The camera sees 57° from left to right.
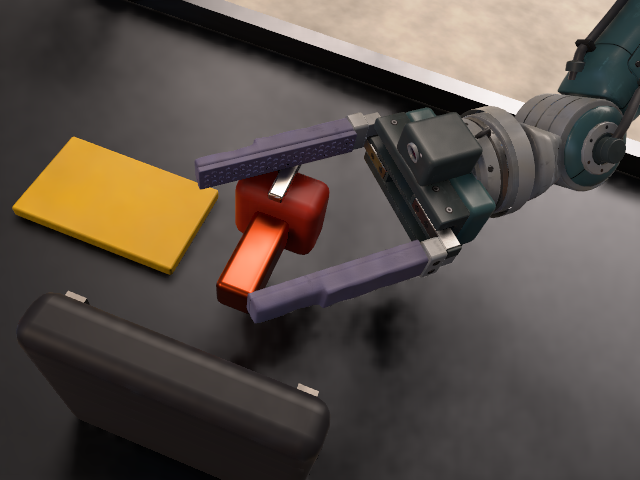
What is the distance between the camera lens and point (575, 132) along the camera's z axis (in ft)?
1.171

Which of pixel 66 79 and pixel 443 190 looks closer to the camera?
pixel 443 190

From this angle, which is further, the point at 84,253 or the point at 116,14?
the point at 116,14

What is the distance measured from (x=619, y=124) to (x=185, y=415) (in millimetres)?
302

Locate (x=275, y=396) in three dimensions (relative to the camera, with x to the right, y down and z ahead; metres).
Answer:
(-0.020, 0.069, 0.256)

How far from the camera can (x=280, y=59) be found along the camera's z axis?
1.866ft

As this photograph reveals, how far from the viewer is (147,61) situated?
1.788ft

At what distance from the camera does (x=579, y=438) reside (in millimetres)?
398

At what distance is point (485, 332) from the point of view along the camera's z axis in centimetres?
43.3

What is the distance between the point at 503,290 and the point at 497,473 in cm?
13.9

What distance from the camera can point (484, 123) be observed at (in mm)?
348

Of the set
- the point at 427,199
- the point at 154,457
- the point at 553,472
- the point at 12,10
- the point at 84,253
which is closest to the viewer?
the point at 427,199

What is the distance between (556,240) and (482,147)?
19.4 cm

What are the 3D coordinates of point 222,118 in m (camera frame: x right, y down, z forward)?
(-0.086, -0.108, 0.517)

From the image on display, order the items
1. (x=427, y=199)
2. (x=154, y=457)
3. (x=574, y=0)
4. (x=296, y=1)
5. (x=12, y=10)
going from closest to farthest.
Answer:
(x=427, y=199) < (x=154, y=457) < (x=12, y=10) < (x=296, y=1) < (x=574, y=0)

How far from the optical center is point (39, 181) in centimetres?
44.6

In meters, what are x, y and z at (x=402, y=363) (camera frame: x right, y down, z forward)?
(0.058, 0.087, 0.412)

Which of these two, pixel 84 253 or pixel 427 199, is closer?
pixel 427 199

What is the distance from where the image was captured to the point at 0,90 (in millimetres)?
504

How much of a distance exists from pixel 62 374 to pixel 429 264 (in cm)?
19.3

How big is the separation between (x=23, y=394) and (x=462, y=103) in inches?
16.91

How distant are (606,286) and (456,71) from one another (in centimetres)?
148.3

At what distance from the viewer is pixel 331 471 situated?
0.367m
